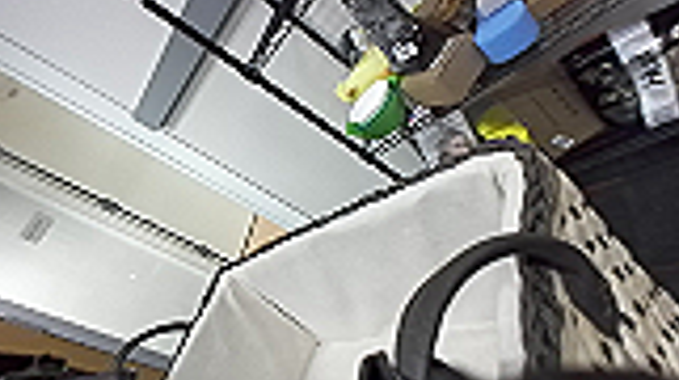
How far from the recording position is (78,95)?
5.261 ft

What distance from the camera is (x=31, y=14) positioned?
1.346 m

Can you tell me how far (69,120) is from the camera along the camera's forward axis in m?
2.379

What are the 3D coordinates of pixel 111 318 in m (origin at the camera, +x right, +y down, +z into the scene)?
(-1.586, 0.896, 2.529)

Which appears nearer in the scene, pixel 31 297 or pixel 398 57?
pixel 398 57

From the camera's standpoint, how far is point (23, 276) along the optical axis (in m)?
2.273

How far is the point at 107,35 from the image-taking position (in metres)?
1.352

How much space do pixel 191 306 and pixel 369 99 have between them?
2510 mm

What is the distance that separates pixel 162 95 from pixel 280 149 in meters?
0.538

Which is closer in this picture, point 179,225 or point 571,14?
point 571,14

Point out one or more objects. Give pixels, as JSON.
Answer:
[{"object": "dark loop handle", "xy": [487, 276]}]

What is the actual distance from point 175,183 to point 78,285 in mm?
921

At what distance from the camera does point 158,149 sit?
1.790 m

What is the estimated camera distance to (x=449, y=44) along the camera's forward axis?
848 mm

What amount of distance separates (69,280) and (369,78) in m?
2.474

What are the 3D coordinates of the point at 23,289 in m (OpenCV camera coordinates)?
(-1.976, 0.620, 2.260)

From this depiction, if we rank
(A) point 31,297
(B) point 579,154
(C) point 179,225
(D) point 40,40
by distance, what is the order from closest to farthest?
1. (B) point 579,154
2. (D) point 40,40
3. (A) point 31,297
4. (C) point 179,225

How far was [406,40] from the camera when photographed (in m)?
0.841
